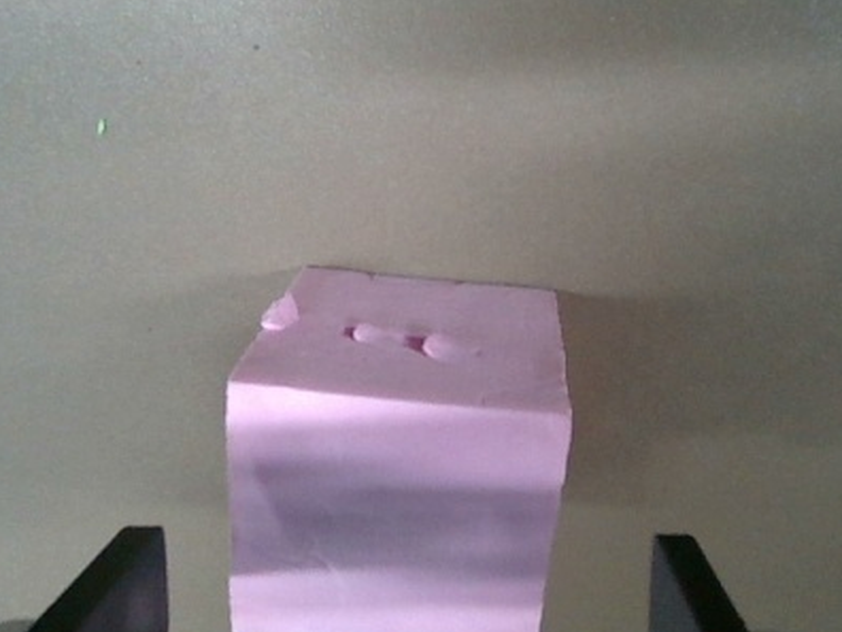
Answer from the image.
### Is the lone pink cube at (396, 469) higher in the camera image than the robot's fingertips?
yes

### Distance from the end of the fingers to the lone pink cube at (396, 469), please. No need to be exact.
1 in

